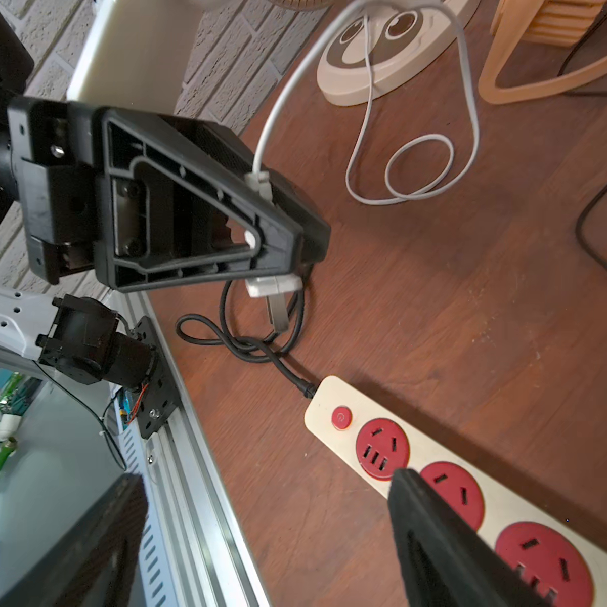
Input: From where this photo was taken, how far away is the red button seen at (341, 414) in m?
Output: approx. 0.250 meters
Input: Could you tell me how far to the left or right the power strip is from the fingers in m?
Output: 0.130 meters right
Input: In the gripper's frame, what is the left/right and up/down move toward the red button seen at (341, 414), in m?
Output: 0.050 meters right / 0.095 meters down
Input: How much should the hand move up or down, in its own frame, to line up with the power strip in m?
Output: 0.081 meters down
